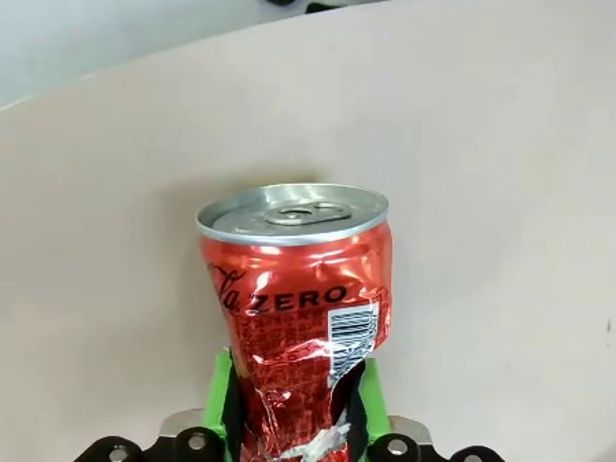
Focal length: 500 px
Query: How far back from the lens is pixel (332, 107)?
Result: Around 0.140 meters.
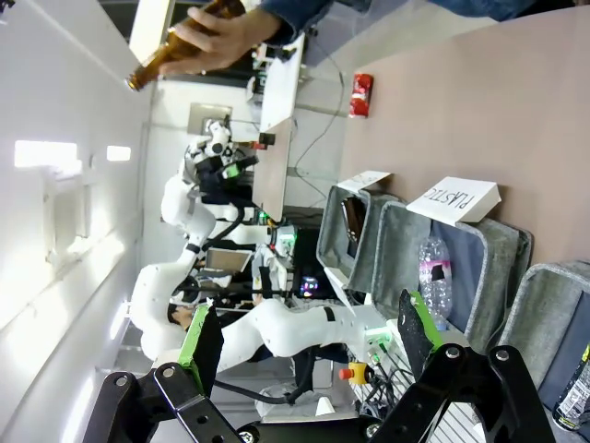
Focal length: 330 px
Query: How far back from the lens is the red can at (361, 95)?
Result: Around 0.845 meters.
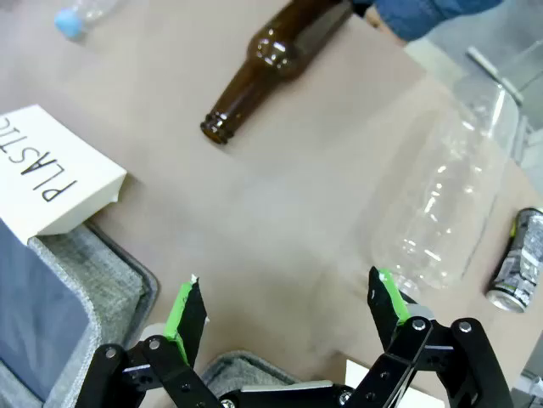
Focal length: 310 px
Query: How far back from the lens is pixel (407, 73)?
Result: Around 0.277 meters.
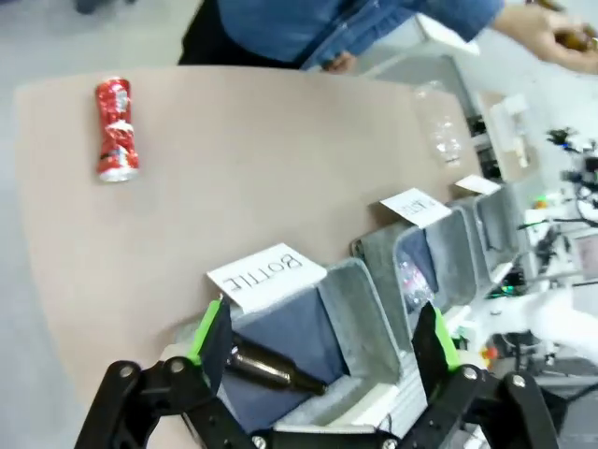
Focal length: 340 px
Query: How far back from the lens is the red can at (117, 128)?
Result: Around 0.339 meters.
